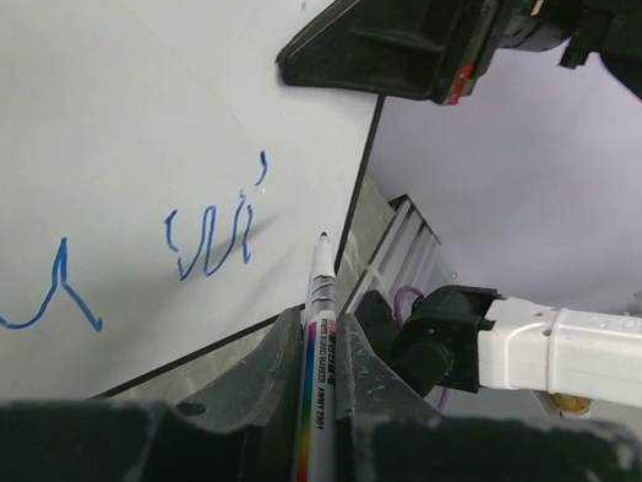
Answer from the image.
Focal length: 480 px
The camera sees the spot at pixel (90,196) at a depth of 0.173 metres.
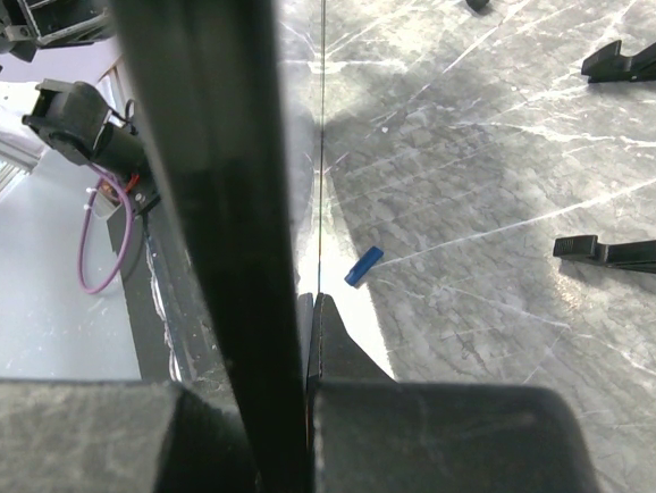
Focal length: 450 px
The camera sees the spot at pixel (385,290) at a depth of 0.382 metres.
